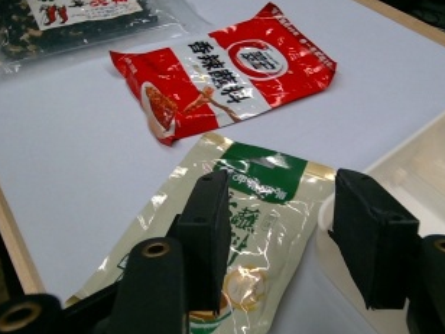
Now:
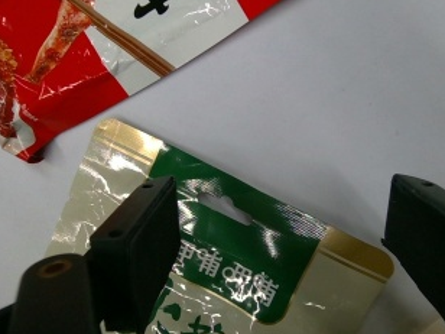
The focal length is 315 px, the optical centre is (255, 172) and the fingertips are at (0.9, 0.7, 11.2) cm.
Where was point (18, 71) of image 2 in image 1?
[178, 109]
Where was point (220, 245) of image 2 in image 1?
[259, 176]
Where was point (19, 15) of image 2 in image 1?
[182, 95]
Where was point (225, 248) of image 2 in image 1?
[261, 177]
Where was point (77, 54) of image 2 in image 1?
[203, 108]
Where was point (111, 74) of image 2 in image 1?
[215, 116]
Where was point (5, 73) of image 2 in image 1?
[172, 109]
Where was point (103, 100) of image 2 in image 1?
[209, 125]
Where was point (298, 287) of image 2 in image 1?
[296, 190]
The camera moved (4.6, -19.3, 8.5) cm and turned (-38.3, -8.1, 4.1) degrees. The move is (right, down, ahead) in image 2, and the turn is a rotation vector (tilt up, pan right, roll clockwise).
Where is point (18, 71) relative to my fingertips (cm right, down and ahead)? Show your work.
Match in image 1: (178, 109)
Lens distortion: small
With the camera's turn undone = (178, 109) rotated by (38.3, 8.1, -4.1) degrees = (184, -181)
Shift in y = -181 - 71 = -252 px
Pixels from centre = -181 - 172 = -353 px
Depth = (focal length * move down - pixels from centre * move ahead) / shift = (315 * (-19.3) - (-353) * 8.5) / (-252) = (-6079.5 - (-3000.5)) / (-252) = -3079 / (-252) = 12.2 cm
Right of the camera = (x - centre x) * depth / focal length = (18 - 255) * 12.2 / 315 = -9.2 cm
Down from the camera = (y - centre y) * depth / focal length = (71 - 172) * 12.2 / 315 = -3.9 cm
From the fingertips = (right, down, depth) - fingertips = (-9.2, -3.9, 12.2) - (0.9, 0.7, 11.2) = (-10.1, -4.6, 1.0) cm
Between the fingers? no
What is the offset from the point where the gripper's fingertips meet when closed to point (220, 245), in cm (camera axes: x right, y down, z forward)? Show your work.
Match in image 1: (259, 176)
Lens distortion: small
With the camera's turn undone = (259, 176) rotated by (38.3, 8.1, -4.1) degrees = (304, -75)
Shift in y = -75 - 245 = -320 px
Pixels from centre = -75 - 172 = -247 px
Depth = (focal length * move down - pixels from centre * move ahead) / shift = (315 * (-19.3) - (-247) * 8.5) / (-320) = (-6079.5 - (-2099.5)) / (-320) = -3980 / (-320) = 12.4 cm
Right of the camera = (x - centre x) * depth / focal length = (220 - 255) * 12.4 / 315 = -1.4 cm
Down from the camera = (y - centre y) * depth / focal length = (245 - 172) * 12.4 / 315 = 2.9 cm
From the fingertips = (right, down, depth) - fingertips = (-1.4, 2.9, 12.4) - (0.9, 0.7, 11.2) = (-2.3, 2.2, 1.2) cm
Between the fingers? no
